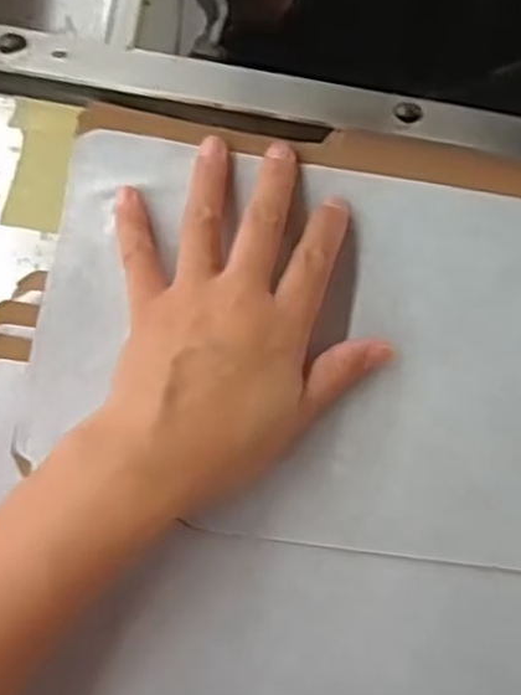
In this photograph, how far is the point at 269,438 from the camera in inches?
12.78

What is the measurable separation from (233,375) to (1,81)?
0.184m

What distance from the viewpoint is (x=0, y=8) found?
54.7 centimetres

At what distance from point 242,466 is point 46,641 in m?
0.100

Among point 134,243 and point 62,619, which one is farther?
point 134,243

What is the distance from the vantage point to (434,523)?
1.075 feet

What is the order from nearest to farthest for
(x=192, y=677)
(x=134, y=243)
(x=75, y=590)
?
(x=75, y=590), (x=192, y=677), (x=134, y=243)

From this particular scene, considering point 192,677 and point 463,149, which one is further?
point 463,149

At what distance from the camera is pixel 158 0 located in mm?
558

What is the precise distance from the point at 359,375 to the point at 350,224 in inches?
2.91

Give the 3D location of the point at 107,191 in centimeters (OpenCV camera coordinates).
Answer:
(-6.6, -6.7, 38.9)

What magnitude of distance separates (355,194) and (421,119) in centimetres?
4.9

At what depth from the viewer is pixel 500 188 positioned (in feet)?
1.213

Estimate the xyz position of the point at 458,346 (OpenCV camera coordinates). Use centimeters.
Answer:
(9.4, 0.0, 35.7)

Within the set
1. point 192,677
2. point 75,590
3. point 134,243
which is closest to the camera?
point 75,590

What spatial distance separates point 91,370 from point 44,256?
0.059 meters

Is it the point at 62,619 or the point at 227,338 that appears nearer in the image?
the point at 62,619

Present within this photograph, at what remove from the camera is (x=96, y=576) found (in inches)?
11.62

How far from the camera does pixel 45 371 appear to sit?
36.7 cm

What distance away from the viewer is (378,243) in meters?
0.371

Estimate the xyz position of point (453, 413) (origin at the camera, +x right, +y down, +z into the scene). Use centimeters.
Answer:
(9.1, 3.1, 35.0)

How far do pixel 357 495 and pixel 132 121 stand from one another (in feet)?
0.669

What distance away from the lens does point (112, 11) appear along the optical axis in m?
0.541
